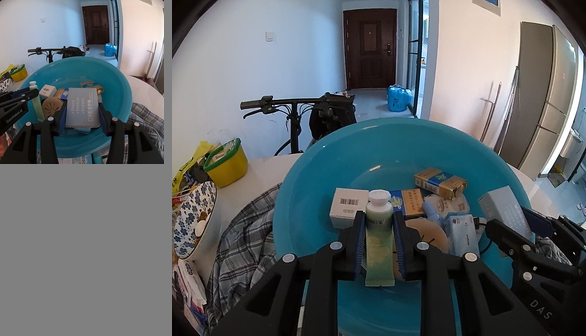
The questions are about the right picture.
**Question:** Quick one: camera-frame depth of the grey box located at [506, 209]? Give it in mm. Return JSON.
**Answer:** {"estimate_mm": 109}

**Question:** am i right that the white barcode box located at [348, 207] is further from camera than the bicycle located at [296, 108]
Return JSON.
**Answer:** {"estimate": false}

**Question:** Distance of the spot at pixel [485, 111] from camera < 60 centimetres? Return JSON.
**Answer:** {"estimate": false}

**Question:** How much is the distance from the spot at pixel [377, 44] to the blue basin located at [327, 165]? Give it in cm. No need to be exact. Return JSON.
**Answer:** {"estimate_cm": 395}

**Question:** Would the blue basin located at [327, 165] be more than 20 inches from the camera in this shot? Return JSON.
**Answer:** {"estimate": false}

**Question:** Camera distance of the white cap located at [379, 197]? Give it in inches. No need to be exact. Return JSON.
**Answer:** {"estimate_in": 5}

